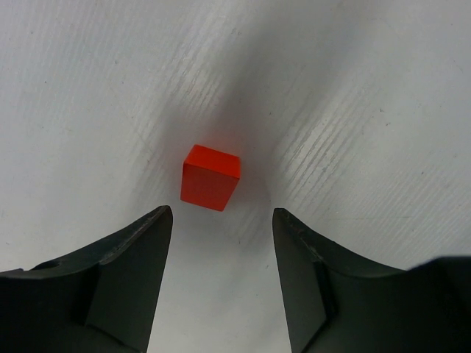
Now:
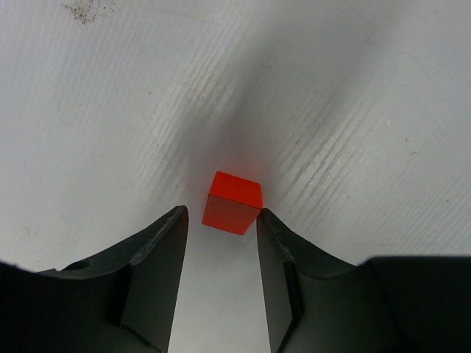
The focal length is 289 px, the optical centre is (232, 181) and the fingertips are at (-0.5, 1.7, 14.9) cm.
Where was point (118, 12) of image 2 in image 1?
out of view
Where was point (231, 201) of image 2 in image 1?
[208, 174]
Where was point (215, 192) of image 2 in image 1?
[192, 162]
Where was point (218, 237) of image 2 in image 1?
[199, 215]
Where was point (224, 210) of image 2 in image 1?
[201, 182]
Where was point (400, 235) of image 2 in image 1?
[377, 209]
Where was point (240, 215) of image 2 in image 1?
[219, 188]
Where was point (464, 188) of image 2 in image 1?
[438, 160]
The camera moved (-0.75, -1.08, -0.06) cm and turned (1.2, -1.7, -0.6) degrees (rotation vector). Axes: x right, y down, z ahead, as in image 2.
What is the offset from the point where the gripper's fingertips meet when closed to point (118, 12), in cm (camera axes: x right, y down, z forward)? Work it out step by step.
Match in image 1: out of view, so can't triangulate
Depth ≈ 13.4 cm
Right of the camera ≈ -5.4 cm
Down from the camera ≈ -8.0 cm
Offset = (right, down, depth) − fingertips = (-5.4, -8.0, 13.4) − (-0.5, 1.7, 14.9) = (-4.9, -9.7, -1.5) cm
Is that point where the fingertips would close? no
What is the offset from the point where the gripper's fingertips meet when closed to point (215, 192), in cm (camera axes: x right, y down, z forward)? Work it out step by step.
Match in image 1: (192, 162)
Lens distortion: small
With the camera's turn undone = (192, 162) rotated by (-1.2, 1.7, 0.6) degrees = (201, 168)
Disparity in y = 168 − 192 = -24 px
Pixels from centre = 168 − 181 = -13 px
Depth = (focal length × move down − pixels from centre × move ahead) ÷ disparity = (289 × (-1.08) − (-13) × (-0.06)) ÷ (-24) = (-312.12 − 0.78) ÷ (-24) = -312.9 ÷ (-24) = 13.0 cm
Right of the camera = (x − centre x) × depth ÷ focal length = (215 − 232) × 13.0 ÷ 289 = -0.8 cm
Down from the camera = (y − centre y) × depth ÷ focal length = (192 − 181) × 13.0 ÷ 289 = 0.5 cm
Offset = (right, down, depth) − fingertips = (-0.8, 0.5, 13.0) − (-0.5, 1.7, 14.9) = (-0.3, -1.2, -1.9) cm
Is that point where the fingertips would close? no
